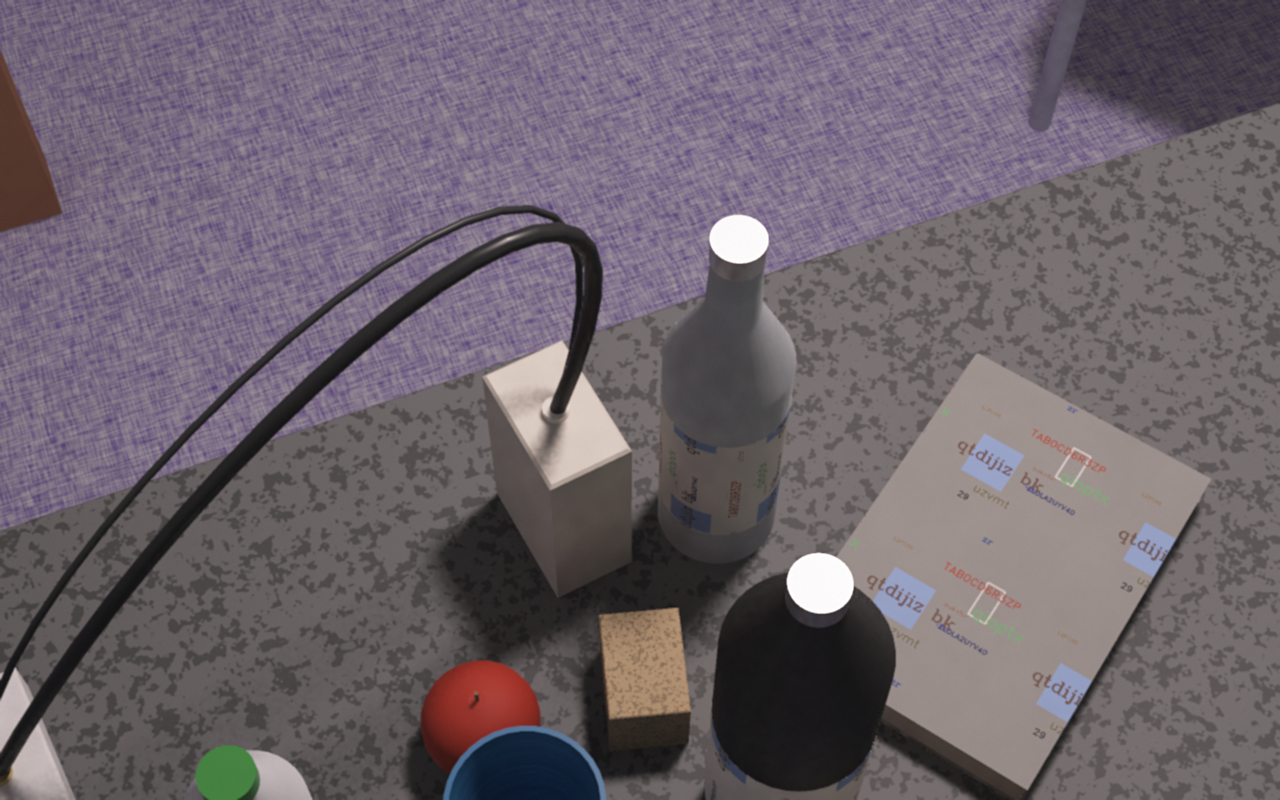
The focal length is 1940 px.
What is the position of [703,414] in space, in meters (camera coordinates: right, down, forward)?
(0.035, 0.008, 1.084)

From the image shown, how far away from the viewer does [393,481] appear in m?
1.27

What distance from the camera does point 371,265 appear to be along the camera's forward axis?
2.33 meters

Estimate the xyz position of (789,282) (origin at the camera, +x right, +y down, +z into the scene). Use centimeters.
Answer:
(10.4, -8.2, 135.0)

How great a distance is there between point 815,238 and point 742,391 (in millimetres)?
1313

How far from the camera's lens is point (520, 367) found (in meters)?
1.14

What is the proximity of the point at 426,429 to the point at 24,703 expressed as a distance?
0.31 metres

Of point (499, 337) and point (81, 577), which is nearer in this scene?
point (81, 577)

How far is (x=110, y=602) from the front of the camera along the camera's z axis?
101.3cm

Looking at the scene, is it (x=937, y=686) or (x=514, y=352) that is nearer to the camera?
(x=937, y=686)

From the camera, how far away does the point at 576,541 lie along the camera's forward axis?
1172 millimetres

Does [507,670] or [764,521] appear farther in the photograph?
[764,521]

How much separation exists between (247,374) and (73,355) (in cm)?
138.6

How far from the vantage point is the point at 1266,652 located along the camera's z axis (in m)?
1.21

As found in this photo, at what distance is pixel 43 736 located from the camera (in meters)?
1.14

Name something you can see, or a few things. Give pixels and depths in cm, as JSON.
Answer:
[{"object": "box", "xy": [644, 679], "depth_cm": 114.1}, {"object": "book", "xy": [1011, 567], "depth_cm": 120.7}]

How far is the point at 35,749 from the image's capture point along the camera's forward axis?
3.727 ft

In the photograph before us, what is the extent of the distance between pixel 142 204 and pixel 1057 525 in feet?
4.87
